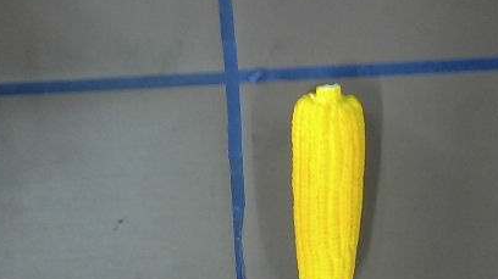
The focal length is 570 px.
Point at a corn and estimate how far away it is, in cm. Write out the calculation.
Pixel: (327, 128)
Endpoints: (293, 207), (361, 207)
Size in pixels = 361 − 293 = 68 px
Physical size ≈ 4.8 cm
Depth = focal length × physical size ÷ size in pixels = 570 × 4.8 ÷ 68 = 40.2 cm
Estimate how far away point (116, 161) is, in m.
0.430
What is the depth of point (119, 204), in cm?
43.7
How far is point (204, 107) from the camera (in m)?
0.422
